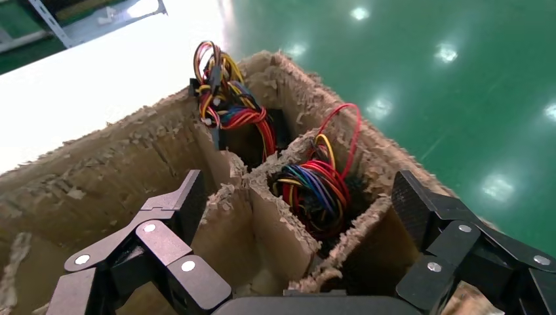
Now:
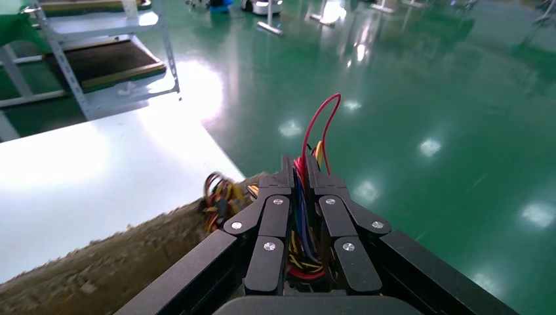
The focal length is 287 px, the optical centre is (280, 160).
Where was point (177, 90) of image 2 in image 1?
[163, 11]
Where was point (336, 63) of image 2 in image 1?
out of view
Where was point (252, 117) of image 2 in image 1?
[251, 35]
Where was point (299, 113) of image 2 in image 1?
[304, 26]
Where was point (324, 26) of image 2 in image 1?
out of view
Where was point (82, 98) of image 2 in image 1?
[61, 31]
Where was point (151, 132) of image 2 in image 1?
[139, 51]
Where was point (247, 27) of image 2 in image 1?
out of view
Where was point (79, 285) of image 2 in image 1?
[65, 191]
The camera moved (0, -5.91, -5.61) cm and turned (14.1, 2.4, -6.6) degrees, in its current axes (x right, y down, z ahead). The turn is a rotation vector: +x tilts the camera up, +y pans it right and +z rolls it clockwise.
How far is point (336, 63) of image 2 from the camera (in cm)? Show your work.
Match in image 1: out of view, so can't triangulate
Depth ≈ 296.3 cm
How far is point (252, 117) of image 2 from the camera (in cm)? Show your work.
Match in image 1: (251, 35)
Lens distortion: small
Corrected for the turn = (251, 35) rotated by (-14.1, -2.4, 6.6) degrees = (251, 109)
Disparity in y = 109 - 117 = -8 px, too small to triangulate
Depth ≈ 216.7 cm
